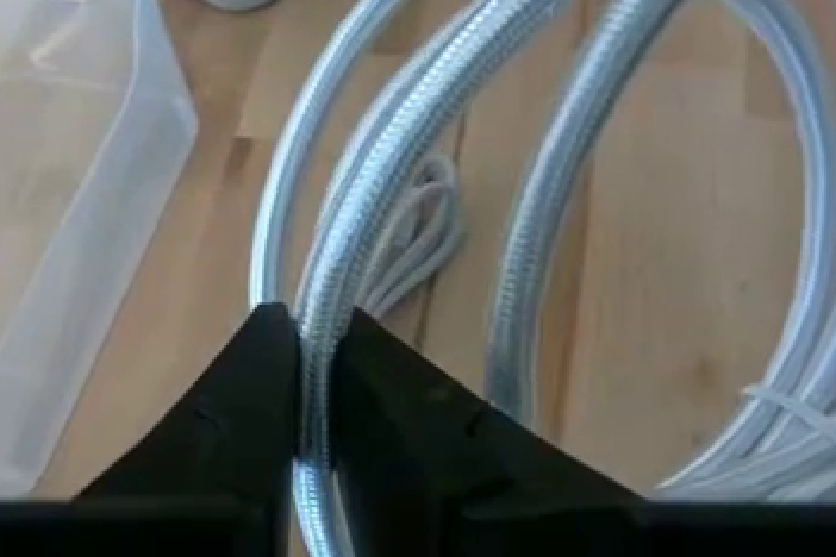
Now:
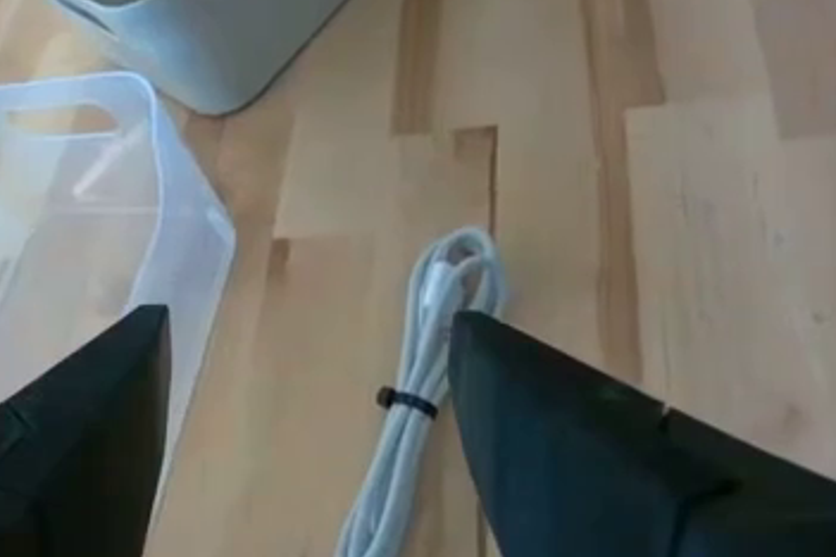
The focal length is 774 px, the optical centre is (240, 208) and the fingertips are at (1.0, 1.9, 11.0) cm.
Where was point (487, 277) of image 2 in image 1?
[444, 204]
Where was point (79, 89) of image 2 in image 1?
out of view
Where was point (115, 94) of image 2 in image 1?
out of view
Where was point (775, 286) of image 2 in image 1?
[711, 255]
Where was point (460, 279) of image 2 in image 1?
[419, 203]
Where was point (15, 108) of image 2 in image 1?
out of view
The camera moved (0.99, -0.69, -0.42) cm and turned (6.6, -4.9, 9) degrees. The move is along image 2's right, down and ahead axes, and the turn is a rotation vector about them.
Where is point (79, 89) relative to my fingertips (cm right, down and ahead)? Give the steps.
Match in image 1: out of view, so can't triangulate
Depth ≈ 29.2 cm
Right of the camera = (x − centre x) × depth ÷ focal length = (79 − 240) × 29.2 ÷ 774 = -6.1 cm
Down from the camera = (y − centre y) × depth ÷ focal length = (89 − 208) × 29.2 ÷ 774 = -4.5 cm
Offset = (right, down, depth) − fingertips = (-6.1, -4.5, 29.2) − (1.0, 1.9, 11.0) = (-7.1, -6.4, 18.2) cm
Is that point where the fingertips would close? no
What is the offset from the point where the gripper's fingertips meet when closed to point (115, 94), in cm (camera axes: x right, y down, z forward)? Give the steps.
Match in image 1: out of view, so can't triangulate
Depth ≈ 28.8 cm
Right of the camera = (x − centre x) × depth ÷ focal length = (115 − 240) × 28.8 ÷ 774 = -4.7 cm
Down from the camera = (y − centre y) × depth ÷ focal length = (94 − 208) × 28.8 ÷ 774 = -4.2 cm
Offset = (right, down, depth) − fingertips = (-4.7, -4.2, 28.8) − (1.0, 1.9, 11.0) = (-5.7, -6.1, 17.8) cm
Is that point where the fingertips would close? no
